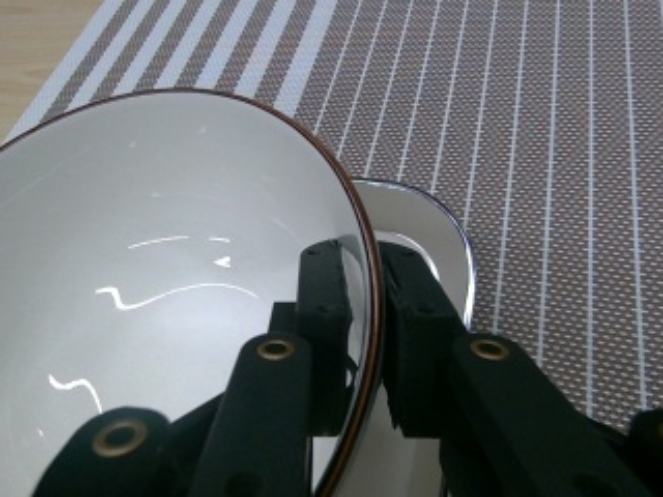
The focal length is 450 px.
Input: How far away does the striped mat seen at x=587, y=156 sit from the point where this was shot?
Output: Roughly 16.0 cm.
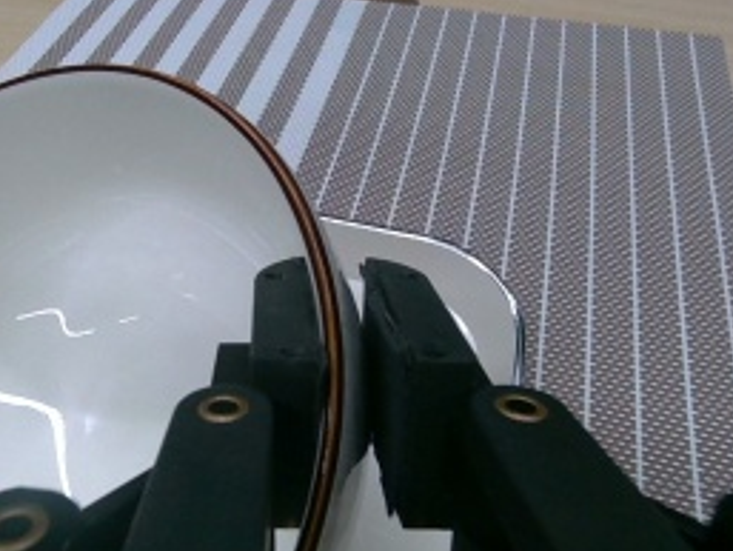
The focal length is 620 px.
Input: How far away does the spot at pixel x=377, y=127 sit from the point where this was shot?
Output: Roughly 24.1 cm.
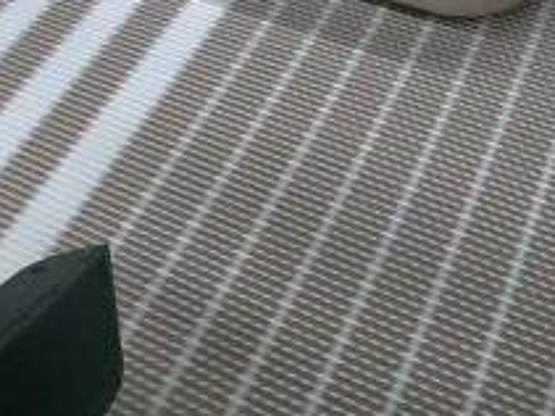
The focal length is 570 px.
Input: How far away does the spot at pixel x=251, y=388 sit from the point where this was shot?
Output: Roughly 10.4 cm.
